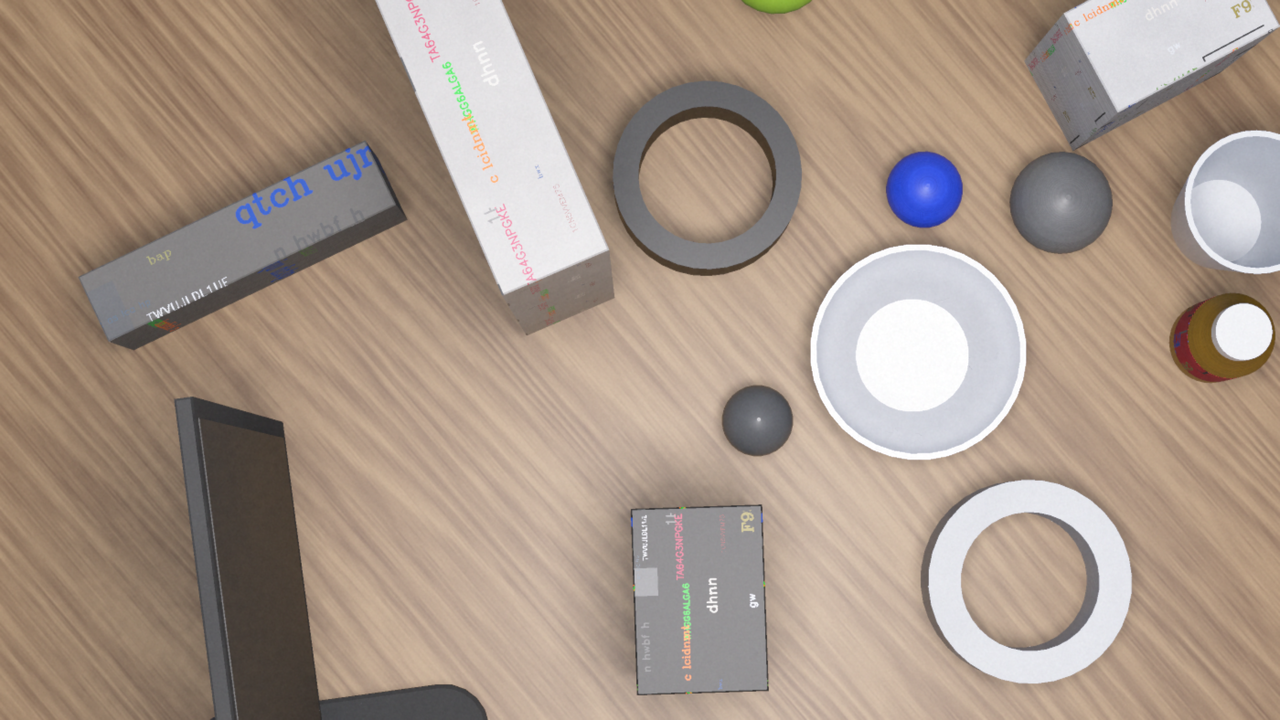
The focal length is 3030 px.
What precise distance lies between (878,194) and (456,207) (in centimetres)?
23.9

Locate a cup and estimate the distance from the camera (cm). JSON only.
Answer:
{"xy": [1232, 206], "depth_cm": 170.8}

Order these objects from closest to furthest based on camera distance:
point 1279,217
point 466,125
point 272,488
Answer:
point 466,125, point 272,488, point 1279,217

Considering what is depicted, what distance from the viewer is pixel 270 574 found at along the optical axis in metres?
1.454

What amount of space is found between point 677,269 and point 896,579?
0.214 m

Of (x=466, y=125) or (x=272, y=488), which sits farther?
(x=272, y=488)

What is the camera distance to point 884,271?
1.689m

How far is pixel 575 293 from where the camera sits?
1568 mm

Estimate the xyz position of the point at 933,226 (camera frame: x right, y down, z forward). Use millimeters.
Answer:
(163, -75, 1687)

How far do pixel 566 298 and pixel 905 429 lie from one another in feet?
0.766

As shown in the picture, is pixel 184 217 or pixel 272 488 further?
pixel 184 217

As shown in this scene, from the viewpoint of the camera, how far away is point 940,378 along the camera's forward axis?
1703 millimetres

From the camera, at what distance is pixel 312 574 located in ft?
5.582

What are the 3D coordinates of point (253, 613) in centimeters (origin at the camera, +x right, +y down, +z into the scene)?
(-17.6, 11.5, 137.5)

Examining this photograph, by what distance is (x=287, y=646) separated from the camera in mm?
1484

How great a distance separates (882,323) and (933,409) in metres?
0.056

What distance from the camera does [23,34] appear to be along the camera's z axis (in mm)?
1718

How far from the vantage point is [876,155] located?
5.623ft
